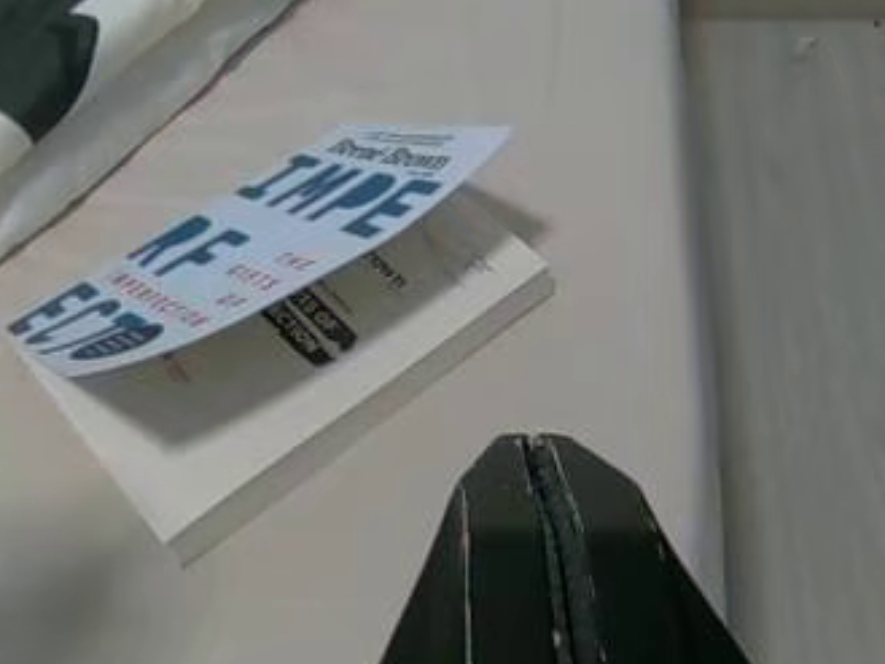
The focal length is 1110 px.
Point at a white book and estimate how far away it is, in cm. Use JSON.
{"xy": [208, 431], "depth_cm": 44.8}
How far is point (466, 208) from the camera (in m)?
0.51
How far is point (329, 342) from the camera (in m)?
0.47
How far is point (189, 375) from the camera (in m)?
0.46
